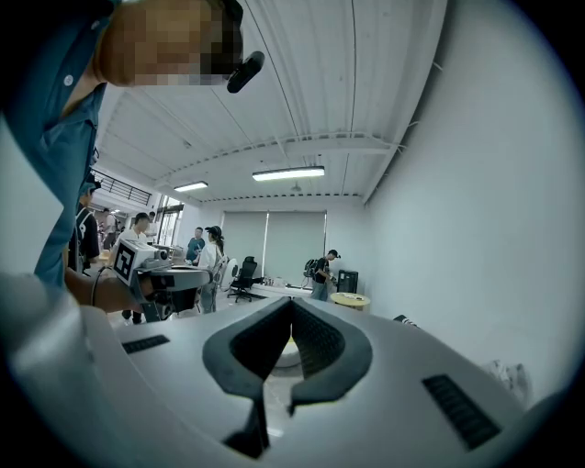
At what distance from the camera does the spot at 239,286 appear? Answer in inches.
131.2 inches
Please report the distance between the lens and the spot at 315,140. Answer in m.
1.684 meters
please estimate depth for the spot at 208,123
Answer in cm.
140.9 centimeters
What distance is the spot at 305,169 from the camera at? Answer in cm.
188.1 centimeters
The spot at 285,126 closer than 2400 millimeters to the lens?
yes
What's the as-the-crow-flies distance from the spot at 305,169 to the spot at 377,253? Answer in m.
2.132 meters
